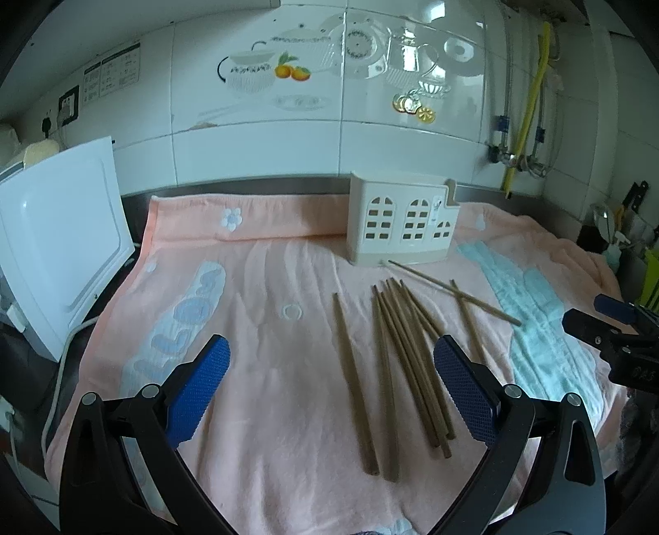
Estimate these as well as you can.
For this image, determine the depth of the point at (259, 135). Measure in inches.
16.2 inches

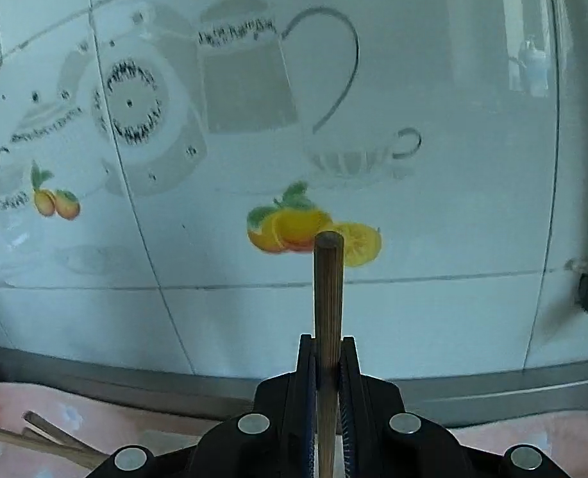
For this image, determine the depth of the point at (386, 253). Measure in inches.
11.3 inches

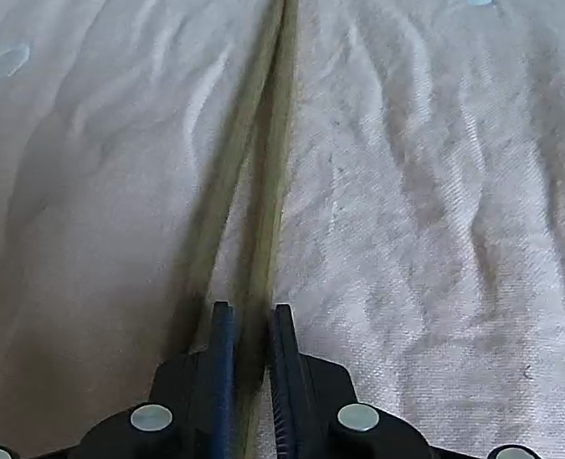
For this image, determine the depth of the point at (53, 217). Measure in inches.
6.4 inches

